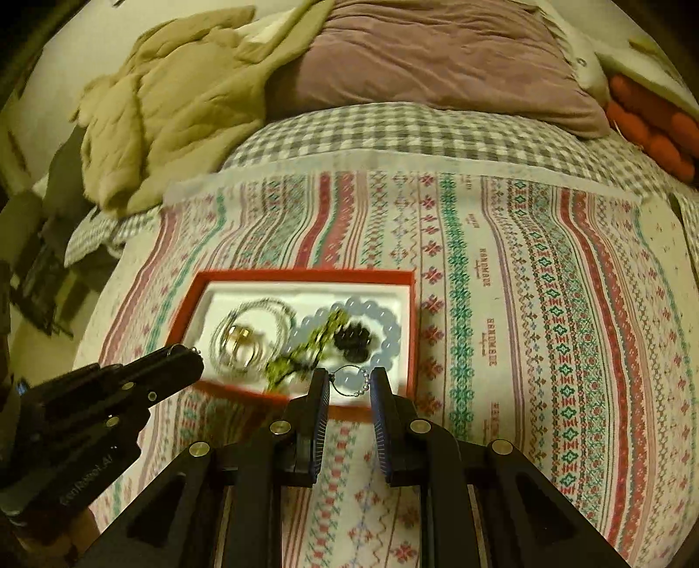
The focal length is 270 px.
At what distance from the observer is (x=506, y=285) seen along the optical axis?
0.209 meters

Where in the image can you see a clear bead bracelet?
(280,306)

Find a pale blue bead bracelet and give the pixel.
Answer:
[385,323]

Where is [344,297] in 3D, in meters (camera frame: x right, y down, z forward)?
(-0.004, -0.007, 0.191)

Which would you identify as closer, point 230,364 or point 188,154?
point 230,364

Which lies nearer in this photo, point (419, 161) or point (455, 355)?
point (455, 355)

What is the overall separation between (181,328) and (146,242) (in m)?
0.350

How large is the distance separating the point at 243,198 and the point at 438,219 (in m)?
0.254

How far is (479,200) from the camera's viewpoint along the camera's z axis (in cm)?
27.2

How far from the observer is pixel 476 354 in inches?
7.47

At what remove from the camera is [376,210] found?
0.991 ft

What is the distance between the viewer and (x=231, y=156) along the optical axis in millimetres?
375

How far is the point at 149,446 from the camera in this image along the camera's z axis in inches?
7.14

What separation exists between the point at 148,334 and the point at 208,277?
0.133m

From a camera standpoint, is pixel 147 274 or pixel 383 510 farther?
pixel 147 274

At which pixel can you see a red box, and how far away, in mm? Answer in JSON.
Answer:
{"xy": [199, 284], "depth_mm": 206}

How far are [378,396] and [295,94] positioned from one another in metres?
0.591

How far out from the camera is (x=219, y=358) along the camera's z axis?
18.1 centimetres

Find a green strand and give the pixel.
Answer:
[306, 345]

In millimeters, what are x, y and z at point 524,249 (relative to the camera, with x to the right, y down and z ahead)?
(170, -56, 219)

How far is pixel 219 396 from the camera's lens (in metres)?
0.191
